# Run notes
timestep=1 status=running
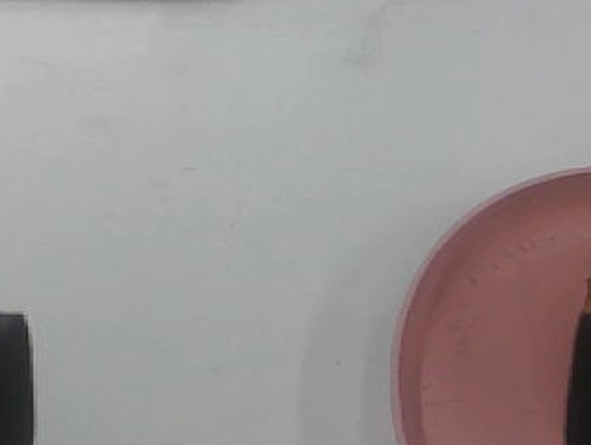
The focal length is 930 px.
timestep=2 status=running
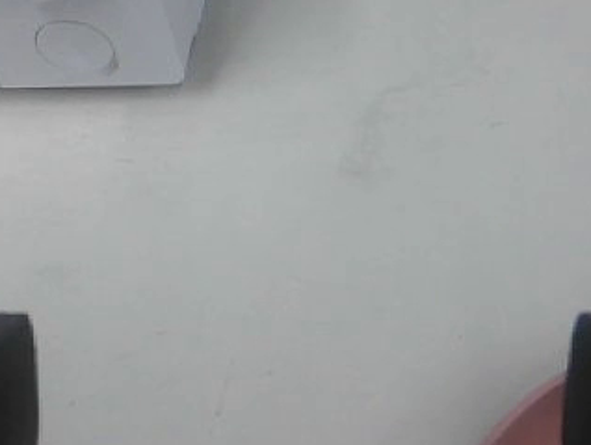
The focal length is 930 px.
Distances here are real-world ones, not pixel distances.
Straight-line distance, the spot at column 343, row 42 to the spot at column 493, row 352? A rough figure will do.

7 inches

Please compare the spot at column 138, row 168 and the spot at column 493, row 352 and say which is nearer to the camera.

the spot at column 493, row 352

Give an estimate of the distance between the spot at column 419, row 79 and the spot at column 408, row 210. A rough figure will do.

3 inches

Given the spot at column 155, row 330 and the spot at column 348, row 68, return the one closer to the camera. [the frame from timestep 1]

the spot at column 155, row 330

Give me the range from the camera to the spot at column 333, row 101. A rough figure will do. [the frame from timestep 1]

19 inches

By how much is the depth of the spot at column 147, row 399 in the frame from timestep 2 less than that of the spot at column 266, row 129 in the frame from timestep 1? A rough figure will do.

4 inches

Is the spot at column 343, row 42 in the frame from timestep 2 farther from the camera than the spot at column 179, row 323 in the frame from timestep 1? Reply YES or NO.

YES

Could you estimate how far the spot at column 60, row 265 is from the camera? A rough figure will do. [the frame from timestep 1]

16 inches

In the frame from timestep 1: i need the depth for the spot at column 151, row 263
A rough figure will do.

16 inches

